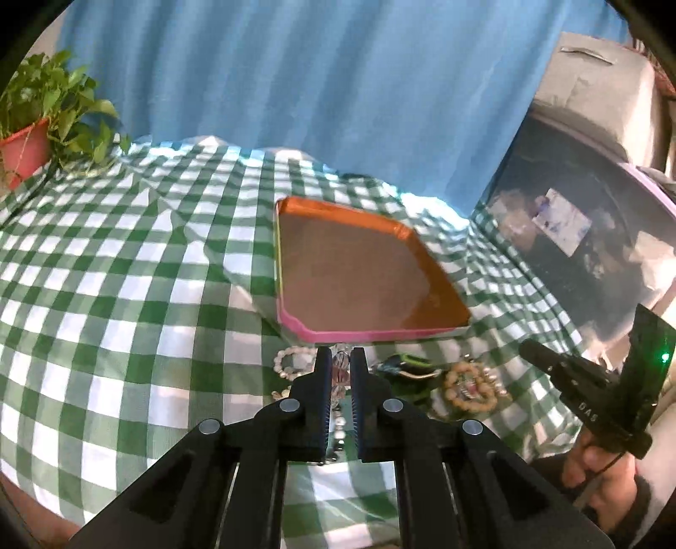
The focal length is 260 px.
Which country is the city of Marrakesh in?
Marrakesh is in Morocco.
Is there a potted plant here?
Yes, there is a leafy green plant in a pot on the left.
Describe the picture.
A black gripper reaches over a table with a checkered cloth, holding a shallow tray, some beaded jewelry and a potted plant, with a curtain behind and a hand on the right.
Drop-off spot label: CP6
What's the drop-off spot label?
CP6
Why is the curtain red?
The curtain isn't red; it's blue.
How far away does the spot at pixel (391, 138) sit from the point where this was shot?
50.3 cm.
between the orange tray seen at (372, 336) and the spot at pixel (388, 170) which is further from camera
The spot at pixel (388, 170).
